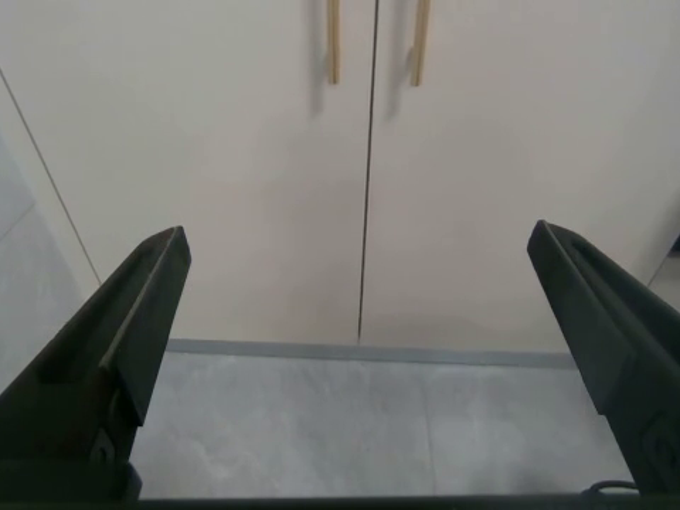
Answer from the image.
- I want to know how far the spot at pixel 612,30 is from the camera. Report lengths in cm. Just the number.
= 36.8
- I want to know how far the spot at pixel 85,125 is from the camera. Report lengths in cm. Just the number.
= 43.4
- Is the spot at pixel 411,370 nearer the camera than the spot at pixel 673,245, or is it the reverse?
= spot at pixel 673,245
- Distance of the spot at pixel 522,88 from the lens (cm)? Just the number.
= 40.0
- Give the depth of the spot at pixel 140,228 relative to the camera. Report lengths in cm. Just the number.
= 51.3
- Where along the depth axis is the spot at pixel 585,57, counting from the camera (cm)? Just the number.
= 38.2
